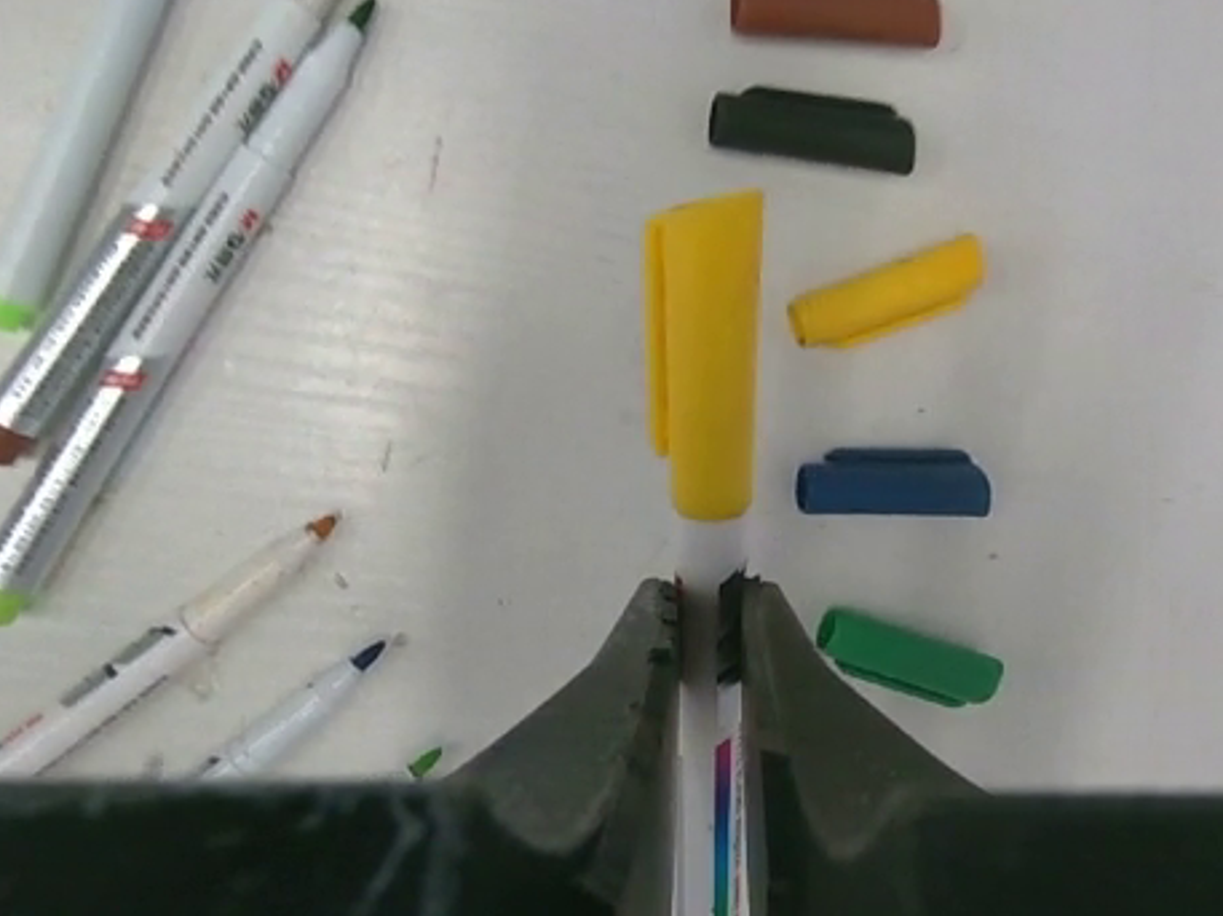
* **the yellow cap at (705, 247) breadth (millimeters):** 13
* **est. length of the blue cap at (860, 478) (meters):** 0.042
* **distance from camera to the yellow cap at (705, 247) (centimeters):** 11.8
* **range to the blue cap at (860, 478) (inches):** 8.7
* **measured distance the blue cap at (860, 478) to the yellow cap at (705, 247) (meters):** 0.110
